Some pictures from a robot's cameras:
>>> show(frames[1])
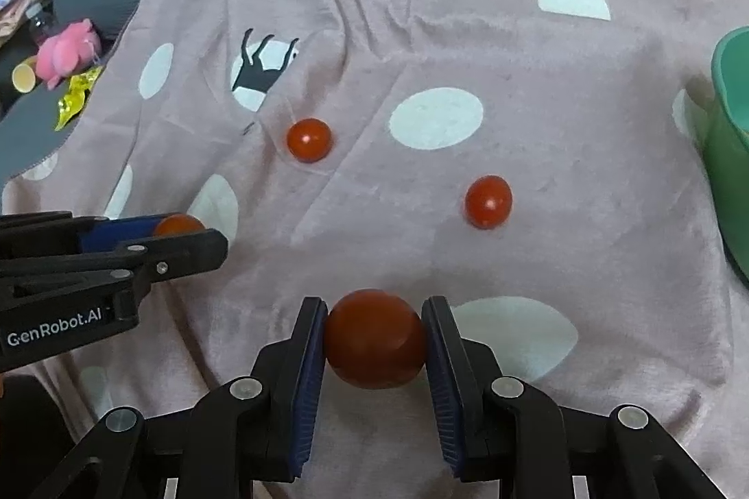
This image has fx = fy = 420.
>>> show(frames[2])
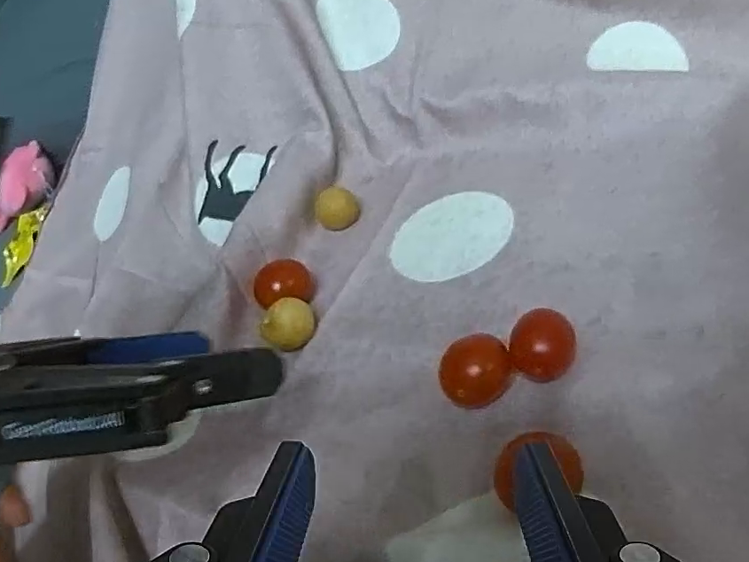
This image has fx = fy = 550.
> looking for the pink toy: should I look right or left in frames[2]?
left
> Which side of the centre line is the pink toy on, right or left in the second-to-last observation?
left
